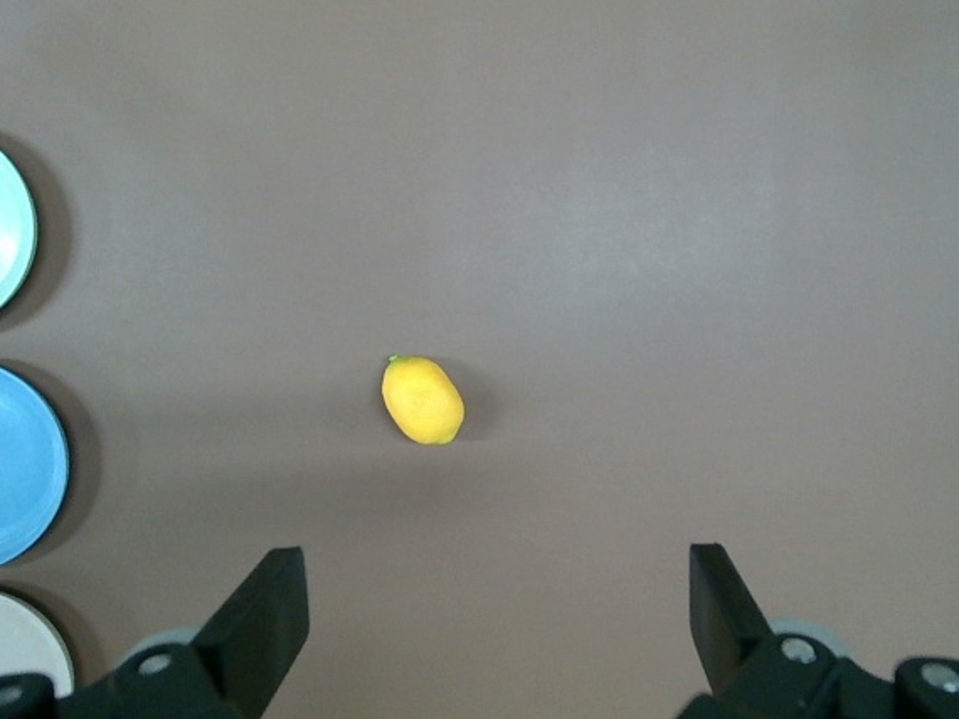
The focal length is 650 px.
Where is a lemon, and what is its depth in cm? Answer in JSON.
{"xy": [424, 403], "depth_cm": 56.1}
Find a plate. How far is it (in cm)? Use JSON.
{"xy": [36, 470], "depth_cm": 60.3}
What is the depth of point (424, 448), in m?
0.625
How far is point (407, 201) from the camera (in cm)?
61.8
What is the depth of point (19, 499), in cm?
60.7
